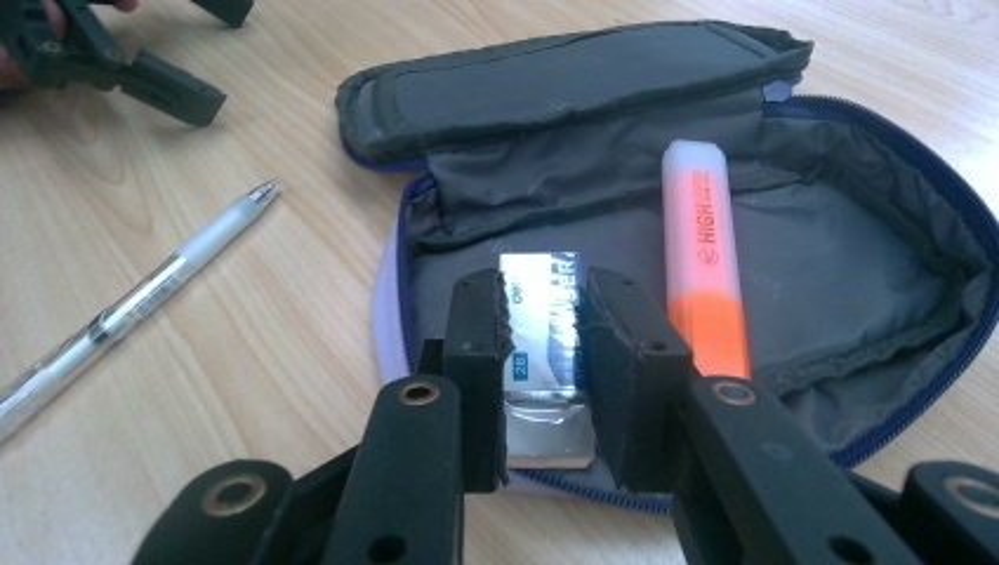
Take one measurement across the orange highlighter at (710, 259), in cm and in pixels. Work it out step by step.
Physical size ~ 2.6 cm
Edge pixels: (664, 265), (737, 257)
Size in the image = sqrt((737 - 664)**2 + (265 - 257)**2) = 73 px
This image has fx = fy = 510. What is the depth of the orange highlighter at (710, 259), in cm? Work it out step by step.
Distance from the camera = focal length * physical size / size in the image = 510 * 2.6 / 73 = 18.2 cm
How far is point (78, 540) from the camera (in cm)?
15.7
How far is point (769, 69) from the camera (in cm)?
22.3
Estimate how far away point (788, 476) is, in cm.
5.4
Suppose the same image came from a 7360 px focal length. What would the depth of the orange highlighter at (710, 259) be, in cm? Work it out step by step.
Distance from the camera = focal length * physical size / size in the image = 7360 * 2.6 / 73 = 262.1 cm
